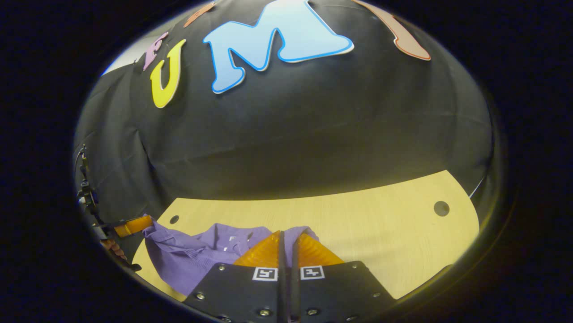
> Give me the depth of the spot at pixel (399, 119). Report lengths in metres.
0.218 m
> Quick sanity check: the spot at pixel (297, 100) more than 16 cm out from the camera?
Yes
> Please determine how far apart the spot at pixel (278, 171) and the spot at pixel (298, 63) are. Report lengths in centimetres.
28.6 cm
